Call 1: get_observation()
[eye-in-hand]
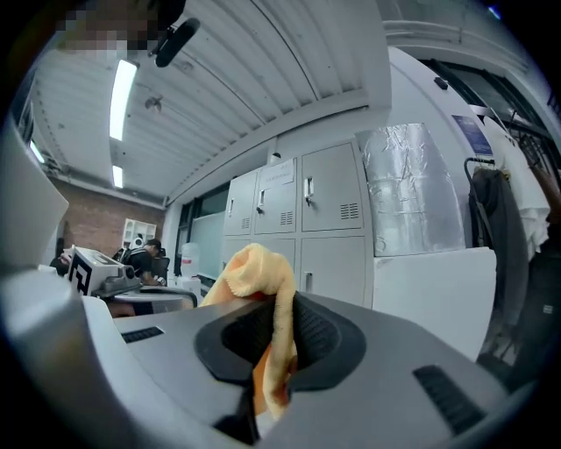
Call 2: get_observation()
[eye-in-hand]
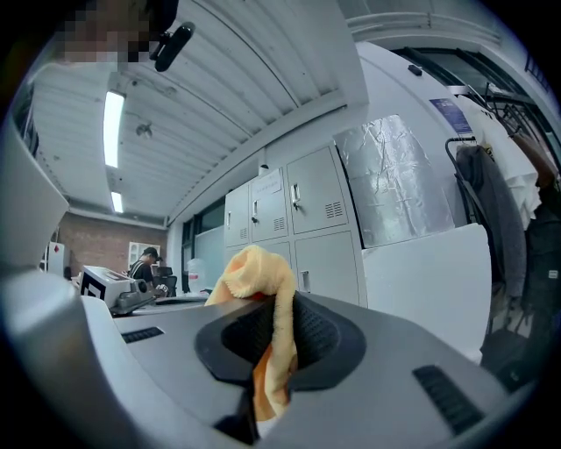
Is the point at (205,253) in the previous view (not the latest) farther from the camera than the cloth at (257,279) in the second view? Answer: Yes.
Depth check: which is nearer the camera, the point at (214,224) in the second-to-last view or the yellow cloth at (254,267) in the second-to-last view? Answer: The yellow cloth at (254,267) in the second-to-last view.
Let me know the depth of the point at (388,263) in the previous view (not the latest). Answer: About 36.3 cm.
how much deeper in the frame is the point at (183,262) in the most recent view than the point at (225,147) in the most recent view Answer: About 165.4 cm.
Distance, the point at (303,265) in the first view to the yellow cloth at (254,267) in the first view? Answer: About 50.7 cm.
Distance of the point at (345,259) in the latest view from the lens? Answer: About 50.3 cm.
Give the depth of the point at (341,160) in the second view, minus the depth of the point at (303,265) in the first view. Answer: 8.6 cm.
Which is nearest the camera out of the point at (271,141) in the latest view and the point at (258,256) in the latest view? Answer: The point at (258,256) in the latest view.
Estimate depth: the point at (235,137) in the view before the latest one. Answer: About 172.5 cm.
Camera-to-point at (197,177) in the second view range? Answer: About 228.7 cm.
